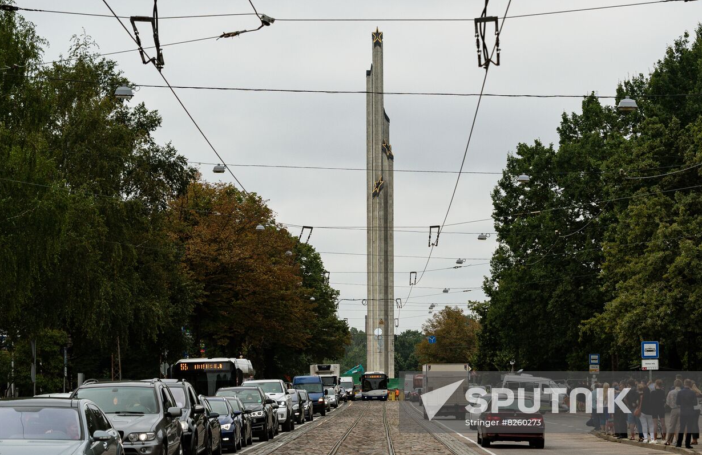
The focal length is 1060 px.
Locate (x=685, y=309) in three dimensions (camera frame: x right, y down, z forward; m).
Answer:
(12.47, 3.08, 39.27)

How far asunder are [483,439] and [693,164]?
19925mm

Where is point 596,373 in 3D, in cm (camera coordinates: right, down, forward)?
(1060, 633, 4558)

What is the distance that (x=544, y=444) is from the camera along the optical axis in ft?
90.9

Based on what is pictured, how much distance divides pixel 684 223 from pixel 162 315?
2209 centimetres

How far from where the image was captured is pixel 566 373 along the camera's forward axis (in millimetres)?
60515

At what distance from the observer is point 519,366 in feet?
213

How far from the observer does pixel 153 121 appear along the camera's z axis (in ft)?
184

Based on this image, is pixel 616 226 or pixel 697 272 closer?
pixel 697 272

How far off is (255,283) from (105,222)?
21759 millimetres

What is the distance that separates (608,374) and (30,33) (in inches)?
1178

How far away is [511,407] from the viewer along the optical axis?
85.8 feet

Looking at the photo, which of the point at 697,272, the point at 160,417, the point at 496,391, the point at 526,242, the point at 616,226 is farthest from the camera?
the point at 526,242

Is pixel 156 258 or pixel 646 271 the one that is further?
pixel 156 258

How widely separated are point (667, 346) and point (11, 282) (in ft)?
91.7

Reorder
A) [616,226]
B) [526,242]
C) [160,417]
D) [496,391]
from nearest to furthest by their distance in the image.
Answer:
1. [160,417]
2. [496,391]
3. [616,226]
4. [526,242]

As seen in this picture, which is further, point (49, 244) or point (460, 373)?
point (460, 373)

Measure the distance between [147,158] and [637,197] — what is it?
23.0m

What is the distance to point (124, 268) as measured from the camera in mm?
43361

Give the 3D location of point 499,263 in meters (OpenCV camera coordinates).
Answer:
(8.53, 2.05, 60.63)

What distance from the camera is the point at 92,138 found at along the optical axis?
42.8 metres

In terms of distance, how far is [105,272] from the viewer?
4159cm

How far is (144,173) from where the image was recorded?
1888 inches
